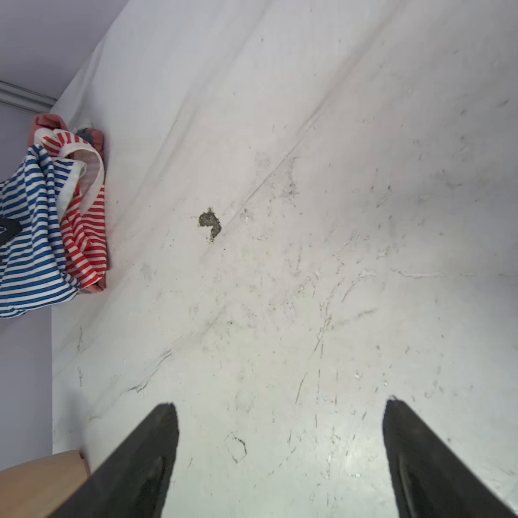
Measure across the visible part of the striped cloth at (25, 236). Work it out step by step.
True size ≈ 19.2 cm
Edges: (22, 313), (29, 148)
Size in pixels = sqrt((29 - 22)^2 + (313 - 148)^2) = 165 px
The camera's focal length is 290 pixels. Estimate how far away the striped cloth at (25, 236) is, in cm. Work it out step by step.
Distance = focal length * true size / size in pixels = 290 * 19.2 / 165 = 33.7 cm
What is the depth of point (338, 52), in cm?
17.2
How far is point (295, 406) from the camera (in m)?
0.19
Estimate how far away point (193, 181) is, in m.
0.27
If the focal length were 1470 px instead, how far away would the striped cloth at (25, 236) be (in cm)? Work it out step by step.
Distance = focal length * true size / size in pixels = 1470 * 19.2 / 165 = 171.1 cm
